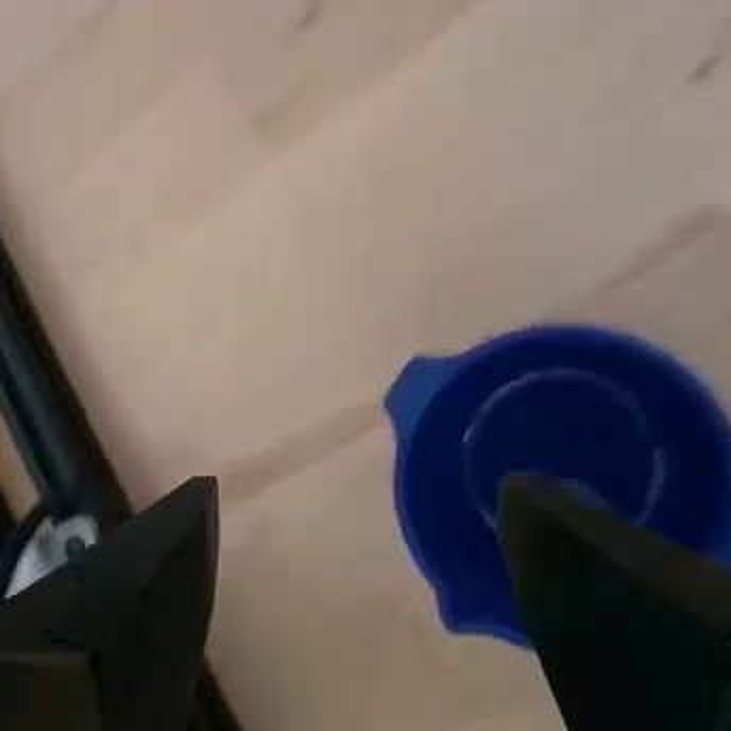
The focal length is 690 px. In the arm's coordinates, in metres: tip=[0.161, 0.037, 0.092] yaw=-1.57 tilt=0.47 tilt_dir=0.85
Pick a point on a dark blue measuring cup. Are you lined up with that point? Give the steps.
Dark blue measuring cup: at (570, 402)
Going straight down, the gripper lands at: (428, 458)
Error right in the picture ~ 0.032 m
Error up in the picture ~ 0.014 m
Picture right, in the arm's axes = (cos(yaw), sin(yaw)) = (cos(-1.57), sin(-1.57)) = (0.001, -1.000)
Picture up, in the arm's axes = (-sin(yaw), cos(yaw)) = (1.000, 0.001)
Move = error right * picture right + error up * picture up = 0.032 * (0.001, -1.000) + 0.014 * (1.000, 0.001) = (0.014, -0.032) m
Goal = tip + move = (0.161, 0.037) + (0.014, -0.032) = (0.175, 0.005) m
Length of the move = sqrt(0.014**2 + (-0.032)**2) = 0.035 m
Lined up (within 0.02 m)? 0.035 >= 0.02, so no
